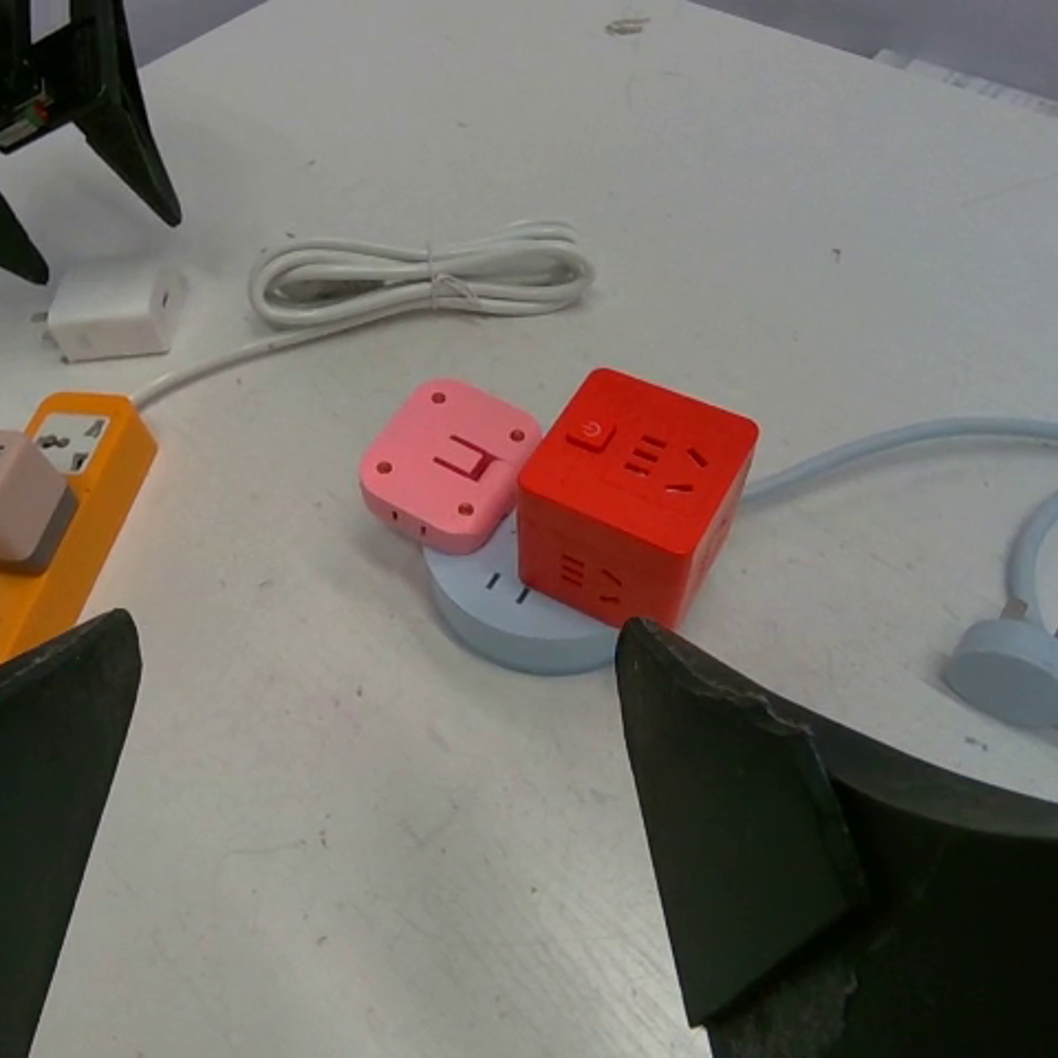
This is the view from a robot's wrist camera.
When the white plug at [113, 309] is moved over to the red cube at [633, 483], does it end up farther from the camera or closer to it?
closer

Tell me which way the white plug should move sideways to be centred in the frame.
right

Which side of the red cube at [633, 483] is the white plug on in the image, left or right?
left

With an aperture of 0.15 meters, is the gripper too narrow for the white plug?
no

To drag the white plug across to the red cube at [633, 483], does it go up or down in the image?
down

